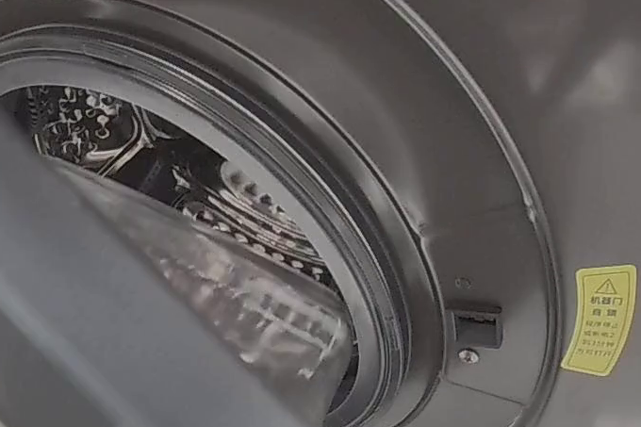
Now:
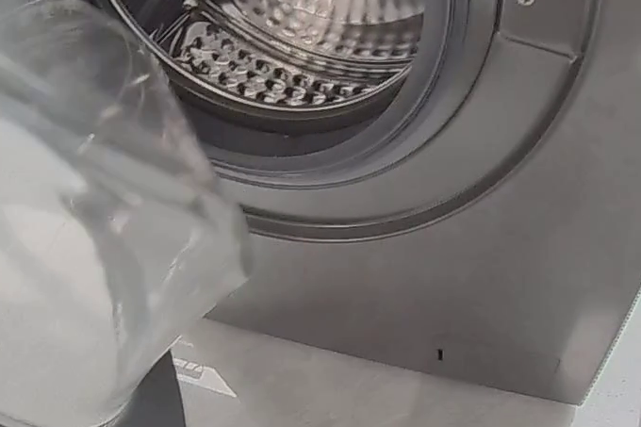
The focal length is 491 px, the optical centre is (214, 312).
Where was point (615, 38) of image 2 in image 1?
[569, 407]
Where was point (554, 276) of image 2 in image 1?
out of view
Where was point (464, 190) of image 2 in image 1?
out of view
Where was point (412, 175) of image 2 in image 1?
out of view
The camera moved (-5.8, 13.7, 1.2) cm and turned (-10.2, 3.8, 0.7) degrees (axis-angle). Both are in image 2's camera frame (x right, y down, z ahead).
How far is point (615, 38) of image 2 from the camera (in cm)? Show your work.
Match in image 1: (569, 407)
Lens distortion: too large to triangulate
Estimated depth ≈ 17.6 cm
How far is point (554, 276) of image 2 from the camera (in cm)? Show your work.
Match in image 1: out of view, so can't triangulate
Estimated depth ≈ 32.7 cm
